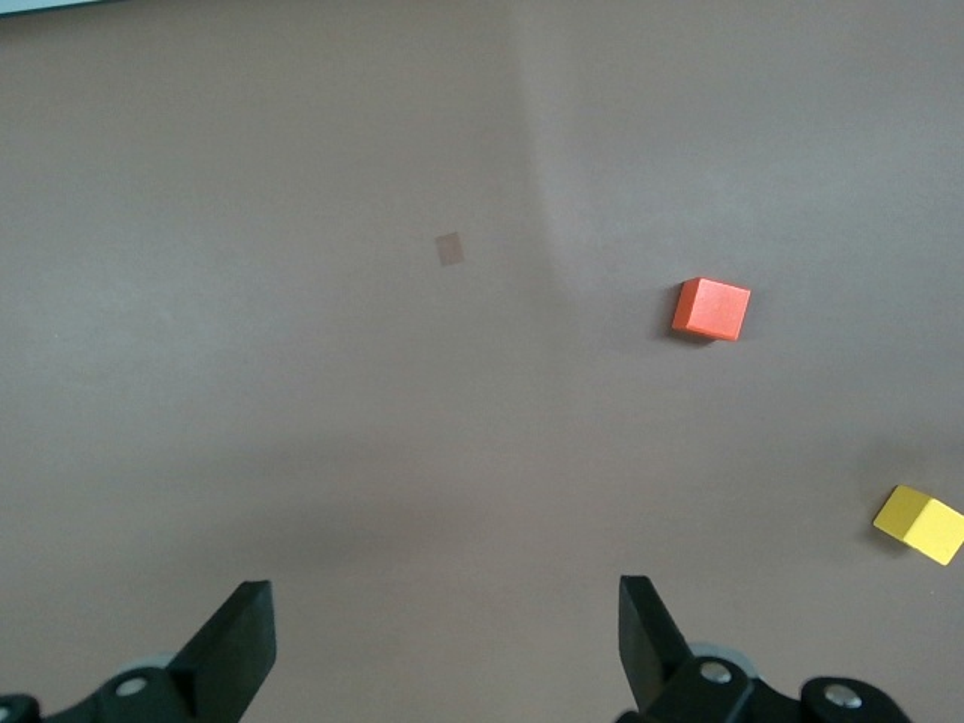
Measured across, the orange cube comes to 6.0 cm.
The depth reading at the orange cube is 54.0 cm.
